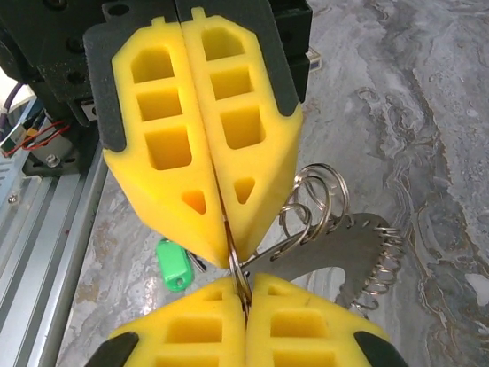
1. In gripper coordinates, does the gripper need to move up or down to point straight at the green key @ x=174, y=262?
You'd move down.
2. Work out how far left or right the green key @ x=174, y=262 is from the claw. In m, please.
Something like 0.052 meters to the left.
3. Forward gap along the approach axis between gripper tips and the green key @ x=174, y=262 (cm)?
Looks like 13.8 centimeters.
